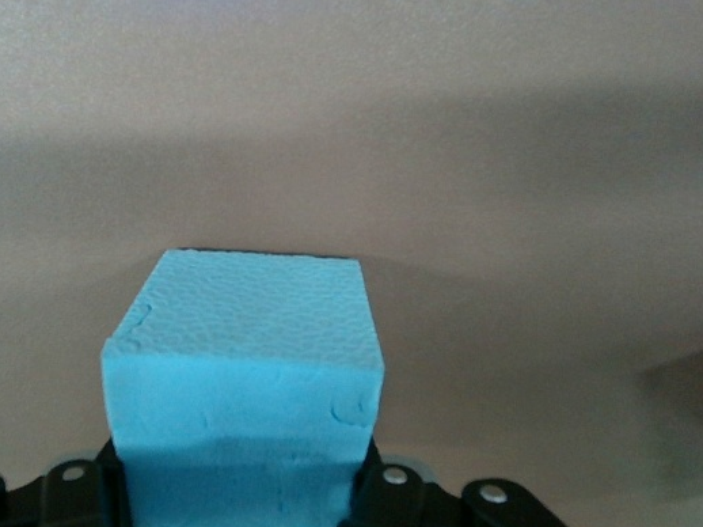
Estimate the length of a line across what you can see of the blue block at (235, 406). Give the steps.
True span ≈ 5.6 cm
Endpoints: (106, 406), (377, 406)
Span in pixels = 377 - 106 = 271 px
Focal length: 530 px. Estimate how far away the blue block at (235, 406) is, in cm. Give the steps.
Distance = focal length × true span / span in pixels = 530 × 5.6 / 271 = 11.0 cm
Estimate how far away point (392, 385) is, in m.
0.181
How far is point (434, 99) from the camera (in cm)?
15.0
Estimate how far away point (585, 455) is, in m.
0.191
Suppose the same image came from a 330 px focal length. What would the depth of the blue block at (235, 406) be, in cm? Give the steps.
Distance = focal length × true span / span in pixels = 330 × 5.6 / 271 = 6.8 cm
